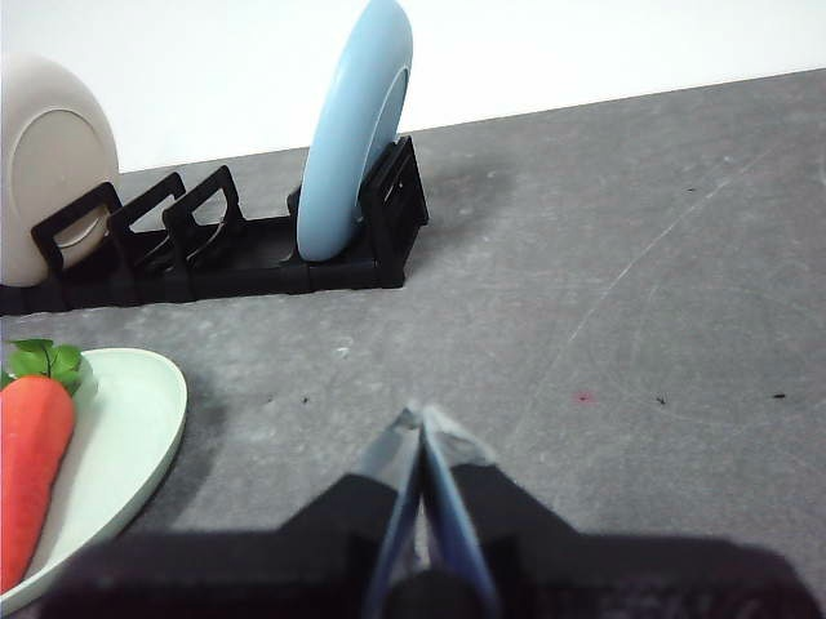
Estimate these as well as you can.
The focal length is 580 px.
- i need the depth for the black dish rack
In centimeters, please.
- 48.7 cm.
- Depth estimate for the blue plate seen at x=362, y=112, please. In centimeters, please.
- 35.7 cm.
